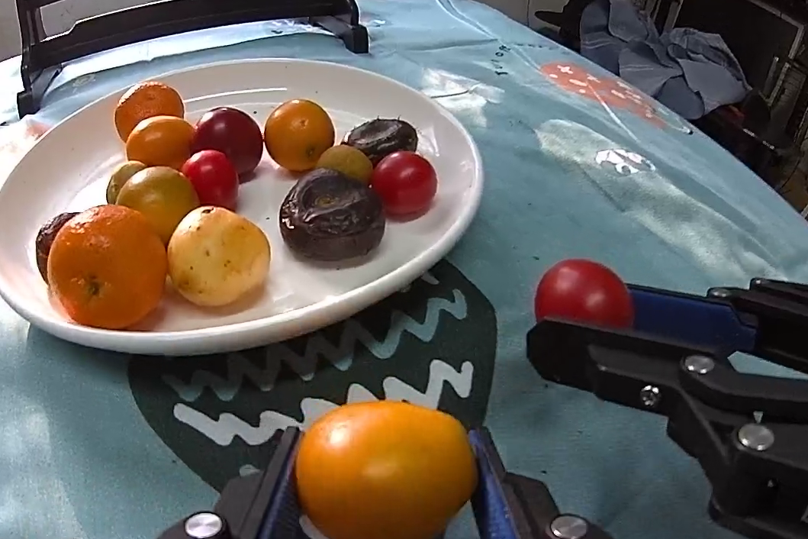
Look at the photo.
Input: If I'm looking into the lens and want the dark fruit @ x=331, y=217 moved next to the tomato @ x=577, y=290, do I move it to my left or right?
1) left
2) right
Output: 1
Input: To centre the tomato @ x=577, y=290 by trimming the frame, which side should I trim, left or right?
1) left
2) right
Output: 1
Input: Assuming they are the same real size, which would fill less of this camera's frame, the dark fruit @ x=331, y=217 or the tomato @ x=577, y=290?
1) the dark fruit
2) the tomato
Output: 1
